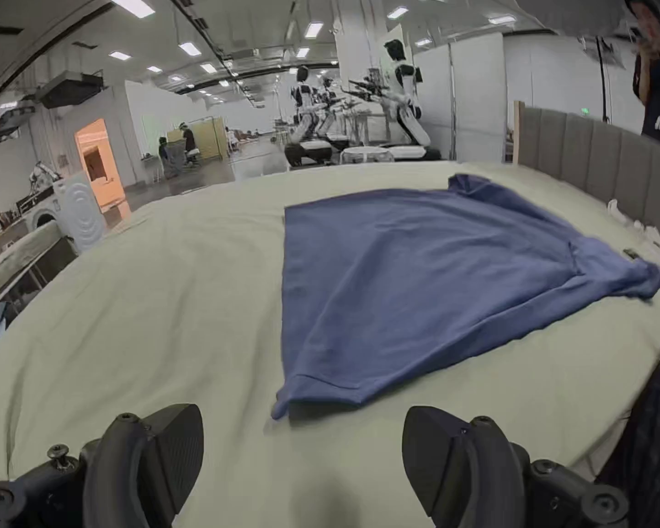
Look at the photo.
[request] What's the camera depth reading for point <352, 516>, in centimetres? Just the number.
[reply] 10.3
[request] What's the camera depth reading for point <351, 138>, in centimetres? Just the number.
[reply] 485.7
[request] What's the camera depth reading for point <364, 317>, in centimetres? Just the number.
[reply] 25.8
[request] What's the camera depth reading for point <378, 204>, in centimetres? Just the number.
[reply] 52.6
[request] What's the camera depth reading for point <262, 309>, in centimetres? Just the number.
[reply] 28.0
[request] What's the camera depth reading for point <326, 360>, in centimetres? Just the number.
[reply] 21.0
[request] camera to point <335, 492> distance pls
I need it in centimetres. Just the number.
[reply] 11.8
